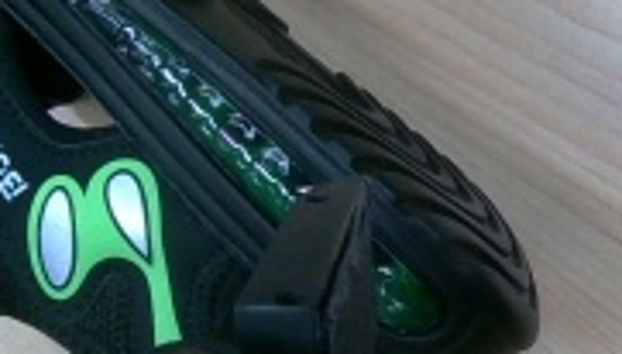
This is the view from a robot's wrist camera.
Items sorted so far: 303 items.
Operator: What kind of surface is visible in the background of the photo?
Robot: A light wood-grain surface.
Operator: So how far away from us is point column 475, row 348 in this picture? (Unit: cm) Roughly is fine. Just the number.
Robot: 13
Operator: What distance separates the green-marked sandal seen at column 245, row 146 from the camera? (Unit: cm) Roughly is fine. Just the number.
Robot: 13
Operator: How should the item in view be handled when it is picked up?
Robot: It should be gripped firmly but gently by its edge, so that it neither slips nor becomes misshapen.
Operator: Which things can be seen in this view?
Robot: The view shows dark footwear with green details, a black block-like part in front of it, and a pale surface behind.
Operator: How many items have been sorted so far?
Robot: A total of 303 items have been sorted so far.
Operator: How far does point column 493, row 197 lie from the point of view of this shot? (Unit: cm) Roughly is fine. Just the number.
Robot: 19
Operator: Work out which of point column 465, row 331 and point column 400, row 84 is closer to the camera.
Robot: point column 465, row 331
